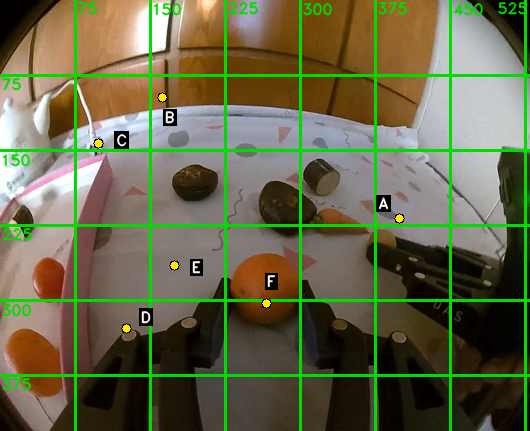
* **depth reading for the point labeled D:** 0.088 metres
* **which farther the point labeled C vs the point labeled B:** The point labeled B
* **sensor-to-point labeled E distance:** 0.127 metres
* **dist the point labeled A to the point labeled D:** 0.284 metres
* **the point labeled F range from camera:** 0.094 metres
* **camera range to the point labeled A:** 0.209 metres
